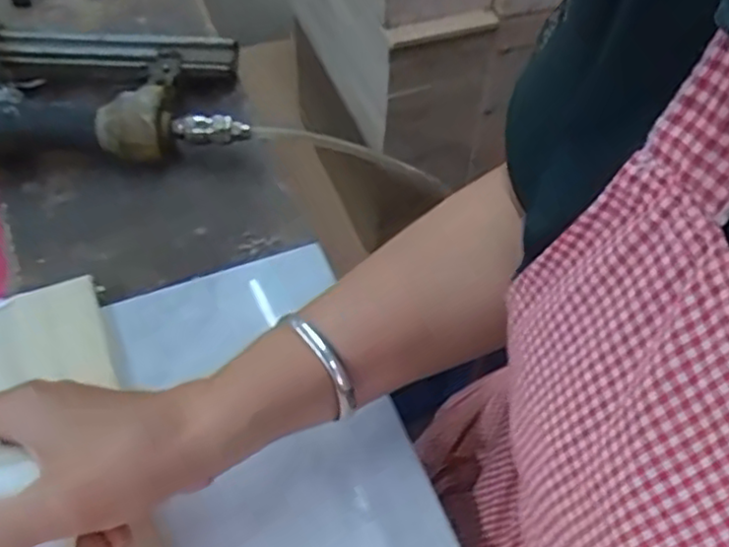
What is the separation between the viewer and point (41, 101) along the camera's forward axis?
1.812 feet

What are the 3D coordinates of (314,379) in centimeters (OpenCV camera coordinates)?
(-2.4, 5.2, 33.1)

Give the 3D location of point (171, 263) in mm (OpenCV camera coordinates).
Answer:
(-138, -6, 496)

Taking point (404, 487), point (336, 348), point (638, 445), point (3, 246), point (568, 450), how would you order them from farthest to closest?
point (3, 246), point (404, 487), point (336, 348), point (568, 450), point (638, 445)

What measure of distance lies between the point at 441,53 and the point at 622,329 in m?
0.47

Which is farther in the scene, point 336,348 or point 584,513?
point 336,348

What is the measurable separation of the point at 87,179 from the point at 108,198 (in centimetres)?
2.3

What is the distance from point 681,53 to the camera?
0.698ft

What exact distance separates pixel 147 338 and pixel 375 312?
6.75 inches

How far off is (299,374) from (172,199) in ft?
0.82

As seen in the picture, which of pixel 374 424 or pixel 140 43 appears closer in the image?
pixel 374 424

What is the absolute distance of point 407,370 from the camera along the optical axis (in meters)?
0.34

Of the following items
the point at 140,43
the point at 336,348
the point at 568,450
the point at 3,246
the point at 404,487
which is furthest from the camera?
the point at 140,43

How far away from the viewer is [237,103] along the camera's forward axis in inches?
23.77

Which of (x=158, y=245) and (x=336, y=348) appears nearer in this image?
(x=336, y=348)

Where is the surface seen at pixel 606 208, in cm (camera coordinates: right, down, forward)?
(7.4, -2.0, 21.3)

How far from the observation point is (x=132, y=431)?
0.978 feet

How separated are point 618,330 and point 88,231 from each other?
418mm

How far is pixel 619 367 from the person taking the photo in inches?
7.90

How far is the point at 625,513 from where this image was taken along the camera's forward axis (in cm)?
18.4

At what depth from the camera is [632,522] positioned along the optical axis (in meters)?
0.18

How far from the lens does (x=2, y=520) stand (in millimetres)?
268

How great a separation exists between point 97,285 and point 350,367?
0.23 meters
